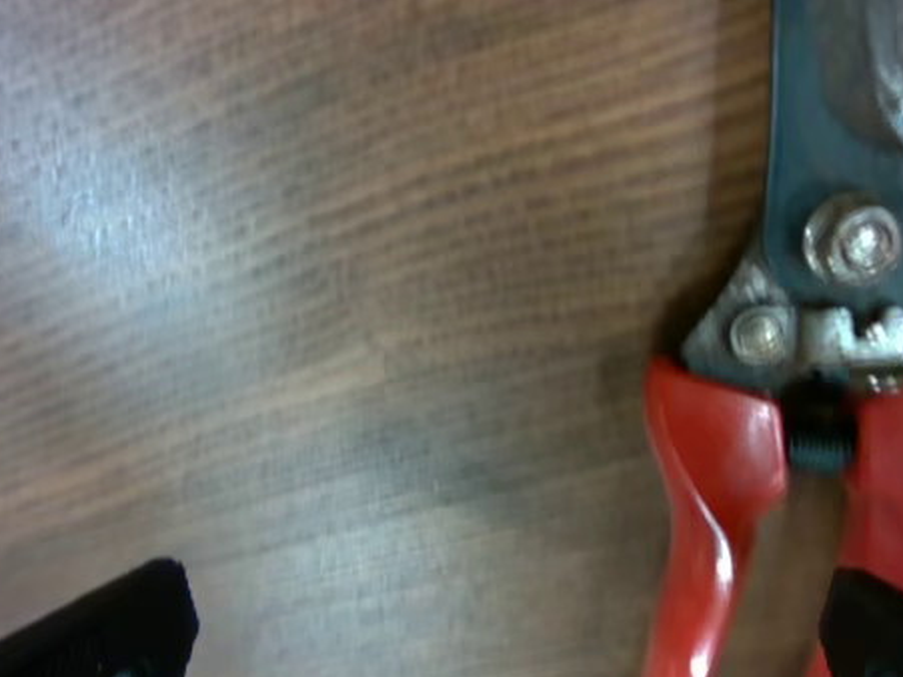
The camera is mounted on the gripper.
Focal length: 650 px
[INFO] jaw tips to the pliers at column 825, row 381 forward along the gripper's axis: 0.7 in
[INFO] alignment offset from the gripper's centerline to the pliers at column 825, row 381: right by 1.9 in, then up by 1.0 in
